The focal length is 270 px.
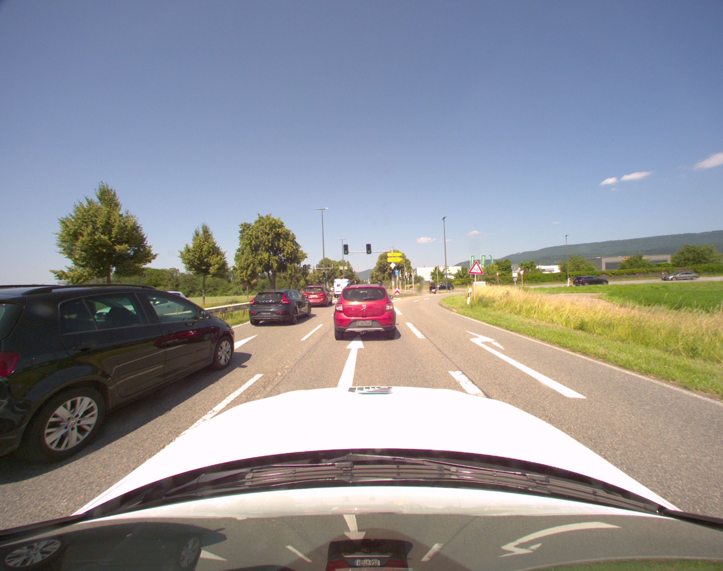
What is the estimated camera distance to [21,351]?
222 cm

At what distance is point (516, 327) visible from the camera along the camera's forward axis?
28.2ft

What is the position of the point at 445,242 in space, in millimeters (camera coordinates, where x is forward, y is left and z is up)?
(46070, -13381, 6906)

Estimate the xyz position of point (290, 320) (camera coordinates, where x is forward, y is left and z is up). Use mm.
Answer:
(10581, 2961, -1411)

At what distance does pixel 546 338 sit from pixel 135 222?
99.1 ft

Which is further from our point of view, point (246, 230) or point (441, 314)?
point (246, 230)

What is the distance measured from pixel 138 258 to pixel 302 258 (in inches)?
1394

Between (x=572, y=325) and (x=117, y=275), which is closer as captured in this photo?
(x=572, y=325)

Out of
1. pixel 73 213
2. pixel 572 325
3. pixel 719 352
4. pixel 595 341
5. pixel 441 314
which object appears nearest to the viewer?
pixel 719 352

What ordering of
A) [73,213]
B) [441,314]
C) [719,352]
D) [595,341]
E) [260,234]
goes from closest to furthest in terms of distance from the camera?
[719,352], [595,341], [441,314], [73,213], [260,234]

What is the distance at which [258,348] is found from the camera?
671cm

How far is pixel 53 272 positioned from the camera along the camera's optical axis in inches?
748

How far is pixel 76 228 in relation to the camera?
2008 centimetres

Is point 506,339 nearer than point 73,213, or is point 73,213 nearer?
point 506,339

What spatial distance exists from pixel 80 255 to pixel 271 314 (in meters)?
20.5

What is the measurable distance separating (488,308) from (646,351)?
8.37 metres

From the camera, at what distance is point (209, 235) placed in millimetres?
34491

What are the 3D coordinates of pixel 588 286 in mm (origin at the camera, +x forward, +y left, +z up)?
(38795, -31832, -319)

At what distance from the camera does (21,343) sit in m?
2.23

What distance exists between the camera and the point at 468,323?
1009 centimetres

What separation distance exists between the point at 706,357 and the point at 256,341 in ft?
33.0

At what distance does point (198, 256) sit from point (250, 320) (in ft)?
85.0

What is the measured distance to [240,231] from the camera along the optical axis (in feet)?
180
